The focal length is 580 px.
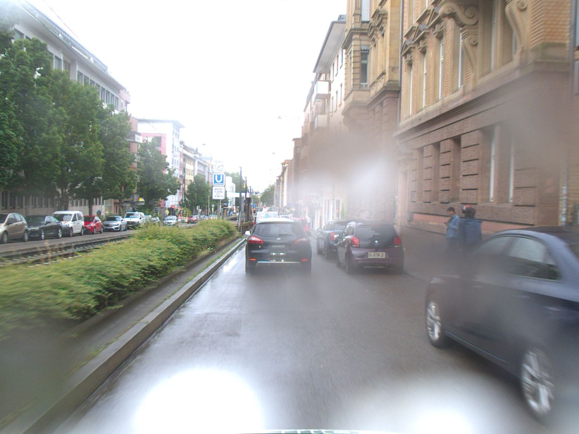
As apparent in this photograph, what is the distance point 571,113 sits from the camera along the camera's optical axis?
1273 centimetres

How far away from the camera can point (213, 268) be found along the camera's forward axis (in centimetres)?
1584

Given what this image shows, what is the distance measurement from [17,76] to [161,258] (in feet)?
91.3

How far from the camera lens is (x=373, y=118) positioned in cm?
3304

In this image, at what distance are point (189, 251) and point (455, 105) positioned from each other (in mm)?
8969

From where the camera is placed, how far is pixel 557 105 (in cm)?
1281

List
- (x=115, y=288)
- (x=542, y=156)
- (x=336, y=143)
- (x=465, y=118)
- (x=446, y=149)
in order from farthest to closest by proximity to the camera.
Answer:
(x=336, y=143) → (x=446, y=149) → (x=465, y=118) → (x=542, y=156) → (x=115, y=288)

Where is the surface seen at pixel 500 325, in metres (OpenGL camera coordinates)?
(1.90, -0.93, -5.29)

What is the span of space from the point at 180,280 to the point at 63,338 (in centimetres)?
688

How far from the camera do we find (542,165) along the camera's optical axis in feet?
42.2

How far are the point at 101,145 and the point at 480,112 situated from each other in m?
37.8

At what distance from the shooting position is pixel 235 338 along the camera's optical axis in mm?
7473

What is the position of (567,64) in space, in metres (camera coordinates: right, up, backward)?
(5.96, 3.11, -12.59)

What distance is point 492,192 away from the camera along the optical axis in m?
16.3

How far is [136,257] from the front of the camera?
30.5 feet

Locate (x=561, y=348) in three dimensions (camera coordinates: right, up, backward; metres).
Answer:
(1.97, -0.91, -4.26)

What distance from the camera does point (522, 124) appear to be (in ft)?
47.7

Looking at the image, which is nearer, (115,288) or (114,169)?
(115,288)

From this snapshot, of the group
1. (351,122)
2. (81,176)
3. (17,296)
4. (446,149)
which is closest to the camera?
(17,296)

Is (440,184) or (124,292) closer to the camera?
(124,292)

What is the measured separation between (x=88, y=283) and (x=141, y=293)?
2057mm

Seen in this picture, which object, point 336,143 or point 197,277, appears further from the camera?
point 336,143

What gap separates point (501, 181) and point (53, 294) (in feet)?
40.1
